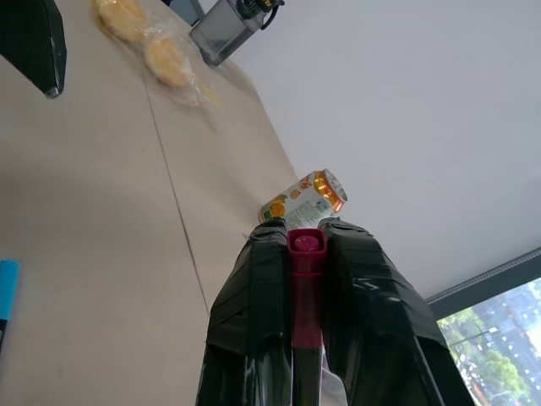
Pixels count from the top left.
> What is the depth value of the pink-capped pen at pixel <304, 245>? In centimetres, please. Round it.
8 cm
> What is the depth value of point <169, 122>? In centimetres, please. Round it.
40 cm
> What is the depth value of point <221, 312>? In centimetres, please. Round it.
6 cm
